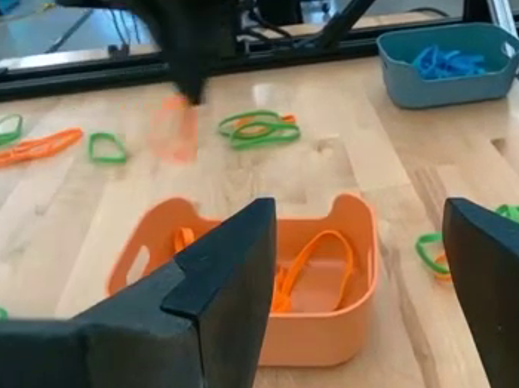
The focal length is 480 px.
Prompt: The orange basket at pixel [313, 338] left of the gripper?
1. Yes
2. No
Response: 1

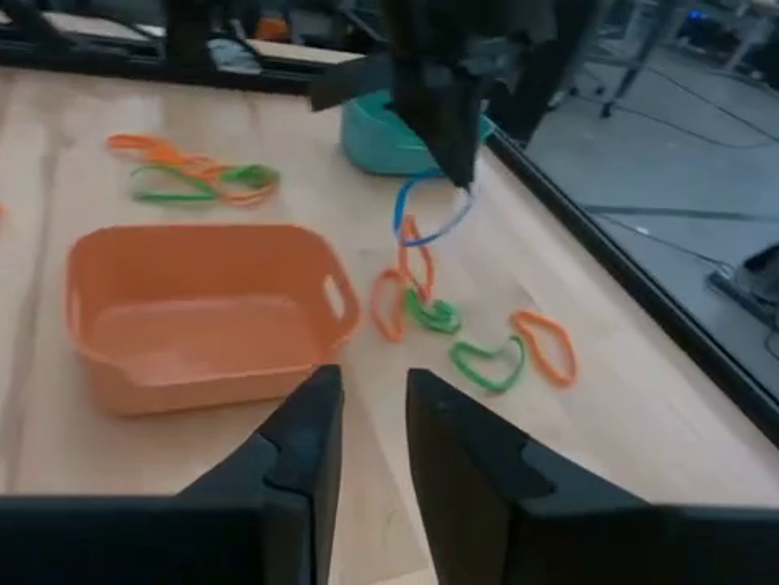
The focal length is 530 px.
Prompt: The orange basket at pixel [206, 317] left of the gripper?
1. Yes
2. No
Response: 1

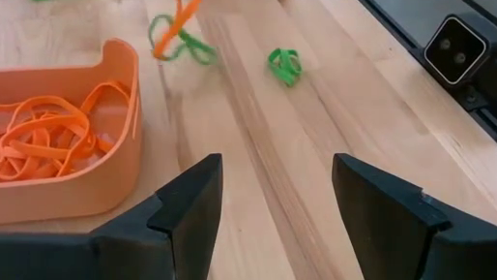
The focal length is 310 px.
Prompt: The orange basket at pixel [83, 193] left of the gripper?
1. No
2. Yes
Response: 2

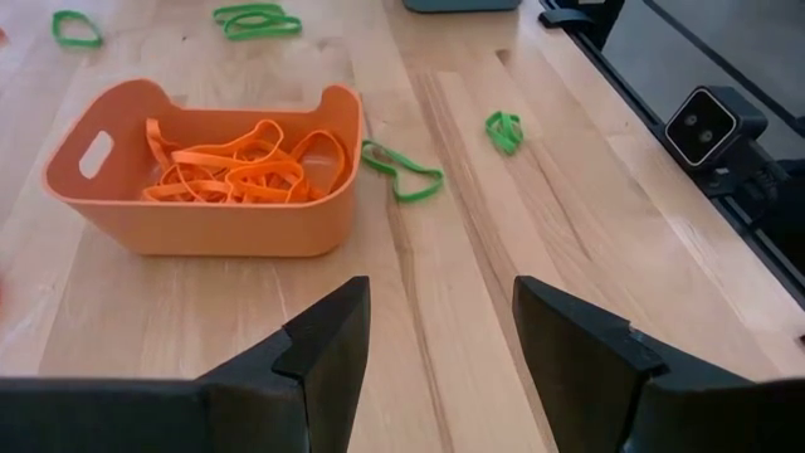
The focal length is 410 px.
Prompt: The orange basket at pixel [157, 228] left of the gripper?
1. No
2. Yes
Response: 2

